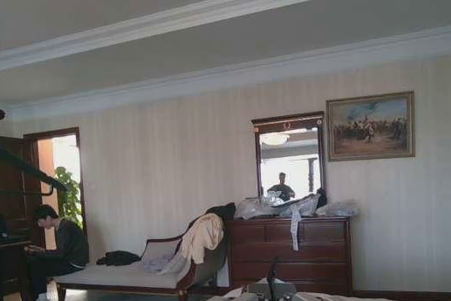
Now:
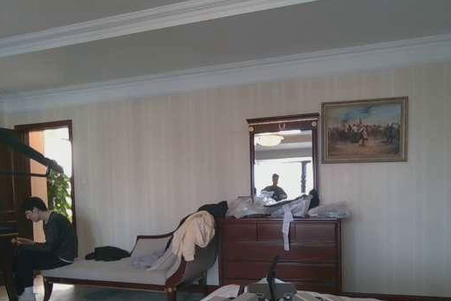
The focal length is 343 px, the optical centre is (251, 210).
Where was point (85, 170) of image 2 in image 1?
[93, 176]
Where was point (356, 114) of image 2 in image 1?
[361, 111]
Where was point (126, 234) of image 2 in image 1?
[137, 238]
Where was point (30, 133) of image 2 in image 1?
[39, 142]
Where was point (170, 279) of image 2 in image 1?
[181, 282]
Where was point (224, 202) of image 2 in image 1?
[232, 204]
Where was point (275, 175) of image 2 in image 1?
[282, 174]
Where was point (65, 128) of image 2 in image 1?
[73, 135]
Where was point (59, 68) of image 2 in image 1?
[65, 76]
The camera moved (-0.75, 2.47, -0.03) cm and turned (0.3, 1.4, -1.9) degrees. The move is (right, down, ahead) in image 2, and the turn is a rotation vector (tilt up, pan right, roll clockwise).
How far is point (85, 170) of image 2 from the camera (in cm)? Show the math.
In image 1: (93, 176)
Lens distortion: small
Corrected for the turn = (93, 176) rotated by (-0.3, -1.4, 1.9) degrees = (84, 172)
Shift in y = 172 - 170 = 2 px, too small to triangulate
Depth ~ 436.7 cm
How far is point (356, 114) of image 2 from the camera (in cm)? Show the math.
In image 1: (361, 111)
Lens distortion: small
Corrected for the turn = (361, 111) rotated by (-0.3, -1.4, 1.9) degrees = (355, 117)
Shift in y = 117 - 114 = 3 px, too small to triangulate
Depth ~ 337.3 cm
